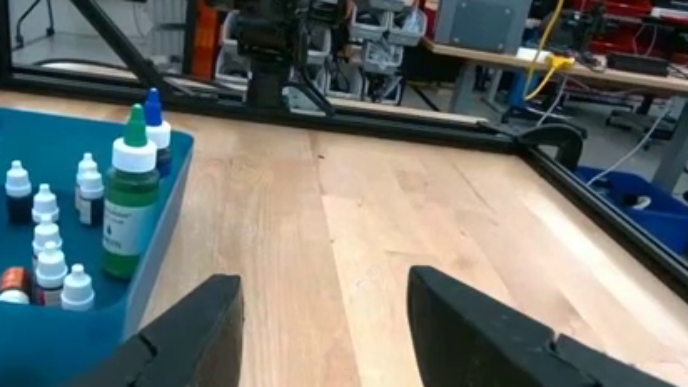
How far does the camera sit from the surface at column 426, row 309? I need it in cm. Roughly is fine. Its depth is about 10 cm.
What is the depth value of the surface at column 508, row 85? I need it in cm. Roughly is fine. 416 cm from the camera.
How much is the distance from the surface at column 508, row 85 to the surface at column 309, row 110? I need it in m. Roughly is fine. Somewhere around 3.71 m.
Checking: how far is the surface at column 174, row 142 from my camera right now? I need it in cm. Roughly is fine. It's roughly 42 cm from the lens.
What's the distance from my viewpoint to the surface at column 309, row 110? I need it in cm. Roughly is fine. I'd estimate 74 cm.
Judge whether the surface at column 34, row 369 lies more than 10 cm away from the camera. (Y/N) Y
